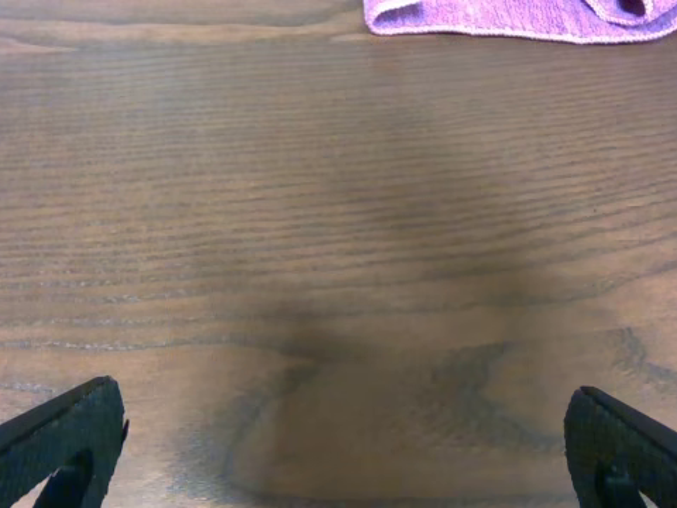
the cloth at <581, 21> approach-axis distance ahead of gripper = 23 centimetres
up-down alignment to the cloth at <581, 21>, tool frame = Up: 8 centimetres
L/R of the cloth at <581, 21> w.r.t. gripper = Right
